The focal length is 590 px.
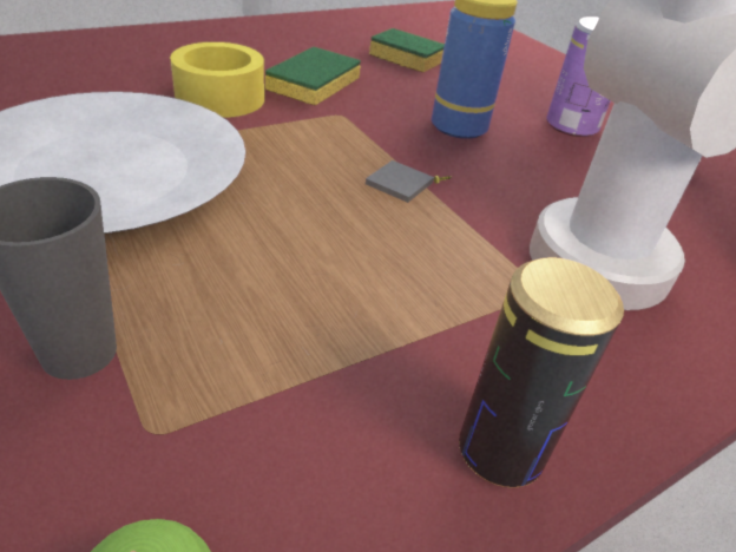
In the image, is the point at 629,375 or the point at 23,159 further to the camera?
the point at 23,159

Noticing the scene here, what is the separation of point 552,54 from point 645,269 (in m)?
0.605

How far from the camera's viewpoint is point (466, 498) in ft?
1.108

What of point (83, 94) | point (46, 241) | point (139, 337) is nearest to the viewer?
point (46, 241)

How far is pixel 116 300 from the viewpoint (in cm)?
43.1

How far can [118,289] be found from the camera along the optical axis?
1.442 ft

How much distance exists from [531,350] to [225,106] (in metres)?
0.507

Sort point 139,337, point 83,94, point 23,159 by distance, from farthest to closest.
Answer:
point 83,94 → point 23,159 → point 139,337

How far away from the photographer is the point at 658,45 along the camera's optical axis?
14.89 inches

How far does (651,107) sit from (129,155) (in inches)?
18.15

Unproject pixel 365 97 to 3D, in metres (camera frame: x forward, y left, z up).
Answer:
(0.753, 0.004, 0.227)

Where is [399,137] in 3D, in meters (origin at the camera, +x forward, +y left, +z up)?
(0.677, -0.036, 0.158)

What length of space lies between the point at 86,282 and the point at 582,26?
58.9cm

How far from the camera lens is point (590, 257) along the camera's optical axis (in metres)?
0.471

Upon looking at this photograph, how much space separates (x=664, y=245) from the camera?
0.495m

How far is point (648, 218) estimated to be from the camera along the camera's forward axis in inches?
17.69

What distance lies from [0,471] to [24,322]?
0.081 meters

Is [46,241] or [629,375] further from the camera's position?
[629,375]

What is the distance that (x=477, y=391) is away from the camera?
0.328 m

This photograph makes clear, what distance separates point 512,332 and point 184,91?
1.710ft

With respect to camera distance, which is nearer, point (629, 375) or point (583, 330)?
point (583, 330)

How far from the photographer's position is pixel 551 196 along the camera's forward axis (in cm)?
60.9

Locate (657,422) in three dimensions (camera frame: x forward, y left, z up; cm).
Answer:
(39.4, -19.2, -9.7)
